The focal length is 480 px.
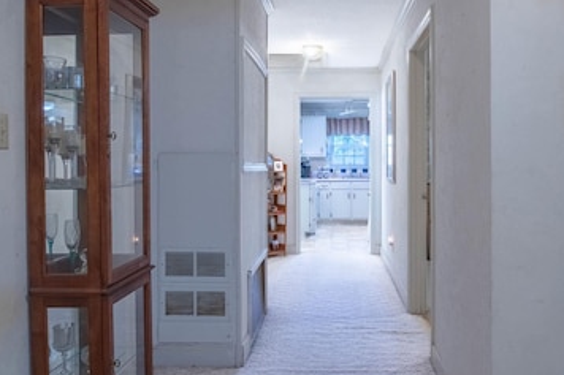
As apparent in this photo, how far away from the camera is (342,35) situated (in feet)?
15.8

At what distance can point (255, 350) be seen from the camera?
320 centimetres

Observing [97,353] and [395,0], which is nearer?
[97,353]

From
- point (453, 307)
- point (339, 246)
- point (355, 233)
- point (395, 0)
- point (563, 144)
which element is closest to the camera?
point (563, 144)

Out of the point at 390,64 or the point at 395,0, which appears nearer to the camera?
the point at 395,0

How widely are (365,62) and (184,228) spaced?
3902 mm

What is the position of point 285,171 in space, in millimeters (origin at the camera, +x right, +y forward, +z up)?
(79, 6451, 216)

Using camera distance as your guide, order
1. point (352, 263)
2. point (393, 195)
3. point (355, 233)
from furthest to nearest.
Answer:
point (355, 233) → point (352, 263) → point (393, 195)

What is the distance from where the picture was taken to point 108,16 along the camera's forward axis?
5.91 feet

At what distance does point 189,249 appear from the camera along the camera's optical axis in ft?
9.81

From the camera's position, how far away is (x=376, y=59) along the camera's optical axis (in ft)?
19.1

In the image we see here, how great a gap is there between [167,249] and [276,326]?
1.13 metres

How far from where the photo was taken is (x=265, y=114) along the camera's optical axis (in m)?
4.03

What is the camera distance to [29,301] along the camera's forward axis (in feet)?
6.03

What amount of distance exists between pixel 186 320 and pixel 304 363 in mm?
763

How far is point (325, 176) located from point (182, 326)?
7380 millimetres

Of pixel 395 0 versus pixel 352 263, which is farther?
pixel 352 263

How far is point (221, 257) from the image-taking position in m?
2.96

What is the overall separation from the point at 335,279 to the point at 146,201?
10.5 feet

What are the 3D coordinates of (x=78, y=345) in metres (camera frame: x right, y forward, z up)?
(-0.73, 1.88, -0.57)

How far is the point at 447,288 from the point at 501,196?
0.91m

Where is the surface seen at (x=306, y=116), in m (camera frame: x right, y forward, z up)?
(0.56, 10.18, 1.52)

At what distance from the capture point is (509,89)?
1646 millimetres
